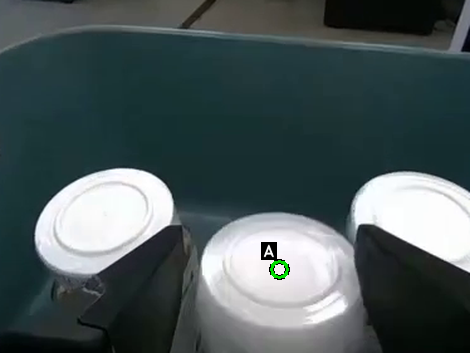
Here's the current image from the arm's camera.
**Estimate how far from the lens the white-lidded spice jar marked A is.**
approximately 10.9 cm

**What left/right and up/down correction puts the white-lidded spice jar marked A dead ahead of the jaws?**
0.0 cm to the left / 0.6 cm down

